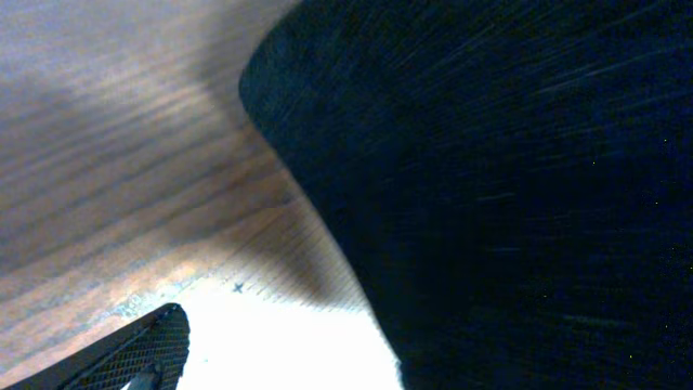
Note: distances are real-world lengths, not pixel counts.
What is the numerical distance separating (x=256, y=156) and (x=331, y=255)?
76mm

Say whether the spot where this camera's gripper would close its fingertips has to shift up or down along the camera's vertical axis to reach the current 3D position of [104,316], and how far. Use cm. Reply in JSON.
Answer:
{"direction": "down", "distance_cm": 2.2}

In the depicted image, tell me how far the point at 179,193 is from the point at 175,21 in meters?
0.104

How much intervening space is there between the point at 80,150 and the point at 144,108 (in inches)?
1.45

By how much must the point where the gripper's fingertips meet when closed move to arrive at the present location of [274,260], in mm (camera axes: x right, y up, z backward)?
(-42, -3, -107)

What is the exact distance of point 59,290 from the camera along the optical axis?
0.156 metres

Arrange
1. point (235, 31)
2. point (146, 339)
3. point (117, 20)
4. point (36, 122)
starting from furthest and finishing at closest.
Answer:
1. point (235, 31)
2. point (117, 20)
3. point (36, 122)
4. point (146, 339)

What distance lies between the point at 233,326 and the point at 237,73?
14.8 centimetres

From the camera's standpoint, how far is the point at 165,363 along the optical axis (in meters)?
0.088

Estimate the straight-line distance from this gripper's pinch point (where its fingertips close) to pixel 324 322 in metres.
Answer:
0.121

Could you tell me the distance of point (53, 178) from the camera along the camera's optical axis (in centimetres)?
16.4

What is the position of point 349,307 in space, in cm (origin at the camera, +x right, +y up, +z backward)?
(0.0, -6.8, -21.6)

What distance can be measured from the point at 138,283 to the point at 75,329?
1.18 inches

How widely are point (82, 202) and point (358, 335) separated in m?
0.164

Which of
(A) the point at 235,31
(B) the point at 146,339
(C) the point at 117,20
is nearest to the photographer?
(B) the point at 146,339

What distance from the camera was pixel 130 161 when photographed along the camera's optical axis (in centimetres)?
18.0

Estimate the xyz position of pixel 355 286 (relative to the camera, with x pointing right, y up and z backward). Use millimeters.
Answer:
(4, -57, -222)

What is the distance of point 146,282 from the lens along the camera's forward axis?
17.2cm

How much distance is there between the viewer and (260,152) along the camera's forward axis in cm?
21.2

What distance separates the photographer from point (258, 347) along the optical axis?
0.188 metres

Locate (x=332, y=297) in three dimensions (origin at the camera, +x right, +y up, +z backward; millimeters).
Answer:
(-10, -62, -213)

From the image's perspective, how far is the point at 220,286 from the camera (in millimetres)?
186

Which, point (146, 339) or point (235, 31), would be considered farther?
point (235, 31)

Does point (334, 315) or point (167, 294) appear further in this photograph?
point (334, 315)

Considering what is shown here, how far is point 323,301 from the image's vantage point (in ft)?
0.689

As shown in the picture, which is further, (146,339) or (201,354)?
(201,354)
